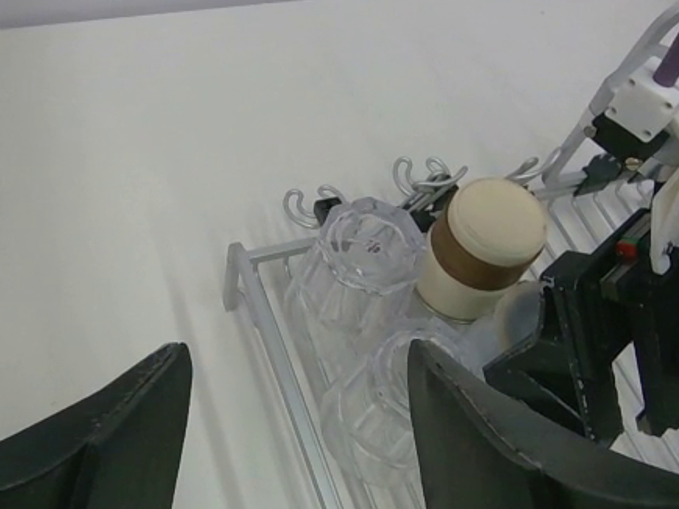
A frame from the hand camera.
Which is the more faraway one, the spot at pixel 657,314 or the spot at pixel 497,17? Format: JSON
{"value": "spot at pixel 497,17"}
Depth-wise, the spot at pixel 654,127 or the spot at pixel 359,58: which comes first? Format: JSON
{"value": "spot at pixel 654,127"}
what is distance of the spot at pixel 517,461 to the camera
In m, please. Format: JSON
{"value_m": 0.079}
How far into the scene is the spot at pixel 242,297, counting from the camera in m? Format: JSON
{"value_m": 0.478}
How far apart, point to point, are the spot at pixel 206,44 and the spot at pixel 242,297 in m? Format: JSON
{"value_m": 0.299}
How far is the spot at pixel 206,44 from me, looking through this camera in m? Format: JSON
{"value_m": 0.628}
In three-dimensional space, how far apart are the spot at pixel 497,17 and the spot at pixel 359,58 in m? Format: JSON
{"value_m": 0.194}
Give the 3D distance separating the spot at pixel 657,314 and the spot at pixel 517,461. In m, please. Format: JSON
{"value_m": 0.196}
